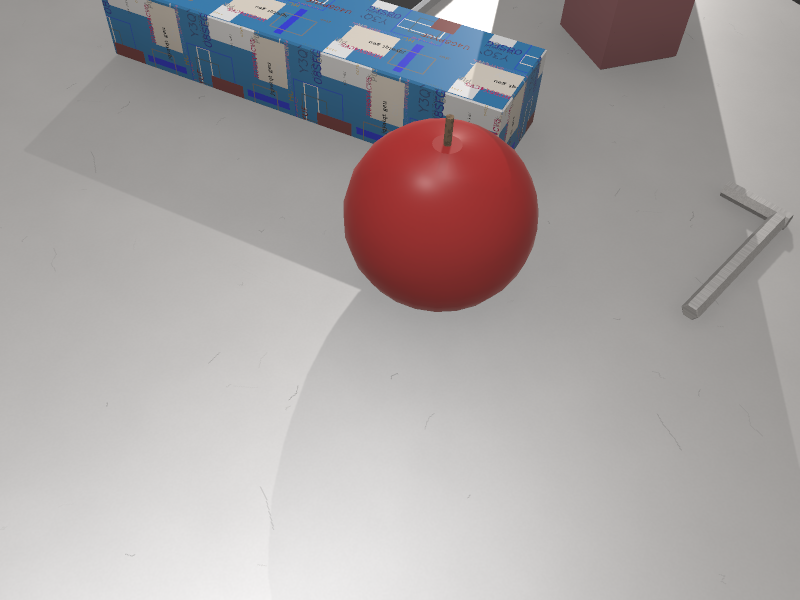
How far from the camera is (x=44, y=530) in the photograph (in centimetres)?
21.6

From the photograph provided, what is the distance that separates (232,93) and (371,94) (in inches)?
2.95

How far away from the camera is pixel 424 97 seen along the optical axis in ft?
0.99

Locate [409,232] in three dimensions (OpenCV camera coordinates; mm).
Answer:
(3, -20, 232)

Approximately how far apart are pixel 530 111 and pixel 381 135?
0.07 metres

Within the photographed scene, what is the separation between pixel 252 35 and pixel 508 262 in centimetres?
15.7

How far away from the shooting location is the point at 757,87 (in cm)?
37.0

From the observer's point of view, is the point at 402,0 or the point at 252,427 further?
the point at 402,0

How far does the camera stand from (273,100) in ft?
1.12

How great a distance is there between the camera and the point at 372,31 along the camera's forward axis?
32.1 cm

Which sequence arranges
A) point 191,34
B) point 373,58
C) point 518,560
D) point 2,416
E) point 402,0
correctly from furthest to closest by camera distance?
point 402,0, point 191,34, point 373,58, point 2,416, point 518,560

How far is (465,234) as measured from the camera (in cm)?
23.0

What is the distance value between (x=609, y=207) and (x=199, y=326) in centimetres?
16.6

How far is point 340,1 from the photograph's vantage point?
33.6 cm

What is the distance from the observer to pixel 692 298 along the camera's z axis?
0.897 feet

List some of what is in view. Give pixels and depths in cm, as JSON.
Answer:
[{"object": "box", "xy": [338, 61], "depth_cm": 30.9}]

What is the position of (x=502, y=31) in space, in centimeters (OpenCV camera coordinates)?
(5.2, -13.6, 39.5)

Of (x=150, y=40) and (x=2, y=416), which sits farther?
(x=150, y=40)
